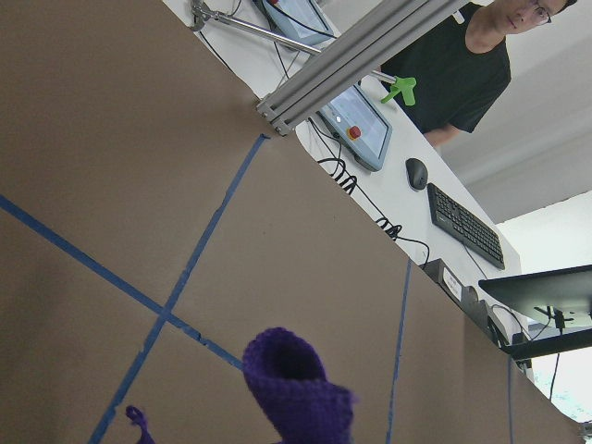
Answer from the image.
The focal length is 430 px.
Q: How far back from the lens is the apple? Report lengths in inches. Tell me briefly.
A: I can't spot any apple.
Q: Is an operator in the frame? Yes or no?
A: Yes
